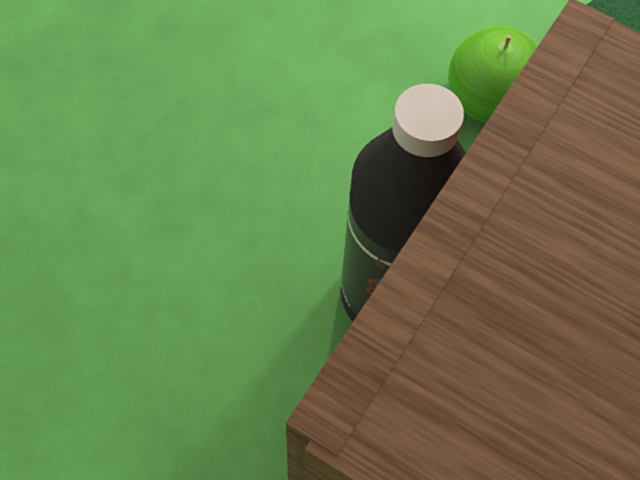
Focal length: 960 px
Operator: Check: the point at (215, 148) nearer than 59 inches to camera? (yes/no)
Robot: Yes
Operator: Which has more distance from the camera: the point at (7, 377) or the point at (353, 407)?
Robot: The point at (7, 377)
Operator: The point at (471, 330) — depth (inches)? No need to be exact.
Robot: Around 12 inches
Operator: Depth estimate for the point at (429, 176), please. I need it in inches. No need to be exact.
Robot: Around 17 inches
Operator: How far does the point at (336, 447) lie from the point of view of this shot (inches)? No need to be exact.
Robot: Around 11 inches
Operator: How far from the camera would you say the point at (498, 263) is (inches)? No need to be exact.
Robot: Around 12 inches
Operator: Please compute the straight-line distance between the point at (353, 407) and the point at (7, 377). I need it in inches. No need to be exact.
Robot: Around 13 inches
